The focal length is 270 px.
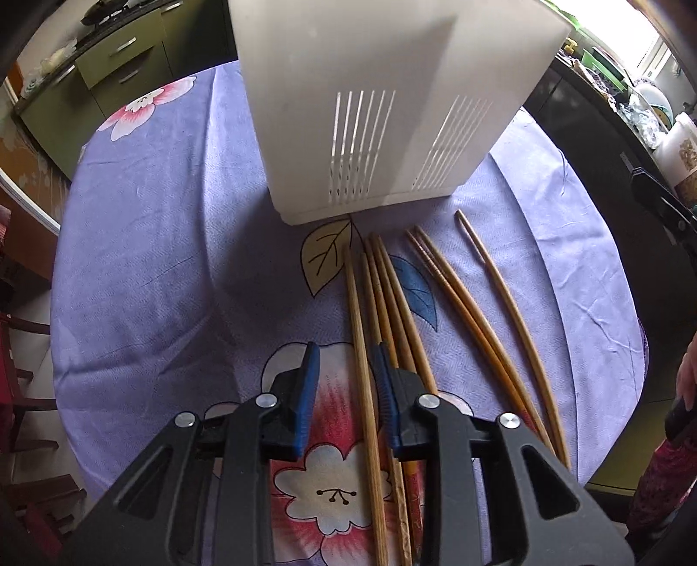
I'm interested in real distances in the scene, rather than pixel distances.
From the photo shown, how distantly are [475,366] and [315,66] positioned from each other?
171 millimetres

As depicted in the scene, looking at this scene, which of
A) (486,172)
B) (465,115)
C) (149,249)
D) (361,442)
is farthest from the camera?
(486,172)

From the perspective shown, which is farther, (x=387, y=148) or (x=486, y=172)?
(x=486, y=172)

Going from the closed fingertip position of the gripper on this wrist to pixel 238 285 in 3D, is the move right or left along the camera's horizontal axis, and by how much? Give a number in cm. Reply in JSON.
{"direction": "left", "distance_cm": 6.3}

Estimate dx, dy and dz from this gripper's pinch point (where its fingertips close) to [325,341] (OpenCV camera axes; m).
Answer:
(-0.011, -0.004, 0.014)

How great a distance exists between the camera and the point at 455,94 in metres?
0.085

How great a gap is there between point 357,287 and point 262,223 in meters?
0.073

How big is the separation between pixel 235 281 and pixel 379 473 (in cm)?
13.8

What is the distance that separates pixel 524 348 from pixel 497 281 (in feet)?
0.170

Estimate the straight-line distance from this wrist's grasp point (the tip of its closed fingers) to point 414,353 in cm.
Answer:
4.1

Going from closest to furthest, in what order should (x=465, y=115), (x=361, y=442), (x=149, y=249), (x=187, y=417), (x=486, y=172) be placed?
(x=187, y=417) → (x=465, y=115) → (x=361, y=442) → (x=149, y=249) → (x=486, y=172)

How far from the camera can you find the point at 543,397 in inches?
5.61

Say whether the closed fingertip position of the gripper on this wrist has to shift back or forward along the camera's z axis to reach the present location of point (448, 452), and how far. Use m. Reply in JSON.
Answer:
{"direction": "back", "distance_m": 0.075}

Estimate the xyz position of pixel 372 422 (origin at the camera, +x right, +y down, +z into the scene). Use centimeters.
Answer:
(1.4, 7.3, 13.0)

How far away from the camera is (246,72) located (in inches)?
2.41

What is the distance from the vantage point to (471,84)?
0.259 feet

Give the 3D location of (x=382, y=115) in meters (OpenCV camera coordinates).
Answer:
(0.015, -0.069, 0.092)

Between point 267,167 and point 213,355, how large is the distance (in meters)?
0.104

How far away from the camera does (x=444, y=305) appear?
15.8cm

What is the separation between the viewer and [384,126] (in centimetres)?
9.9

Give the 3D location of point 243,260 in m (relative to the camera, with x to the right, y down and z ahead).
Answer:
(-0.062, -0.015, 0.154)

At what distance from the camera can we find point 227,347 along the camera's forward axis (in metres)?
0.138

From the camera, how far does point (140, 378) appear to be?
125mm

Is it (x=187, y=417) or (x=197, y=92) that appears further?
(x=197, y=92)

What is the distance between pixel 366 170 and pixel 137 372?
183mm

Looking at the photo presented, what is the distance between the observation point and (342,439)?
12.9 cm
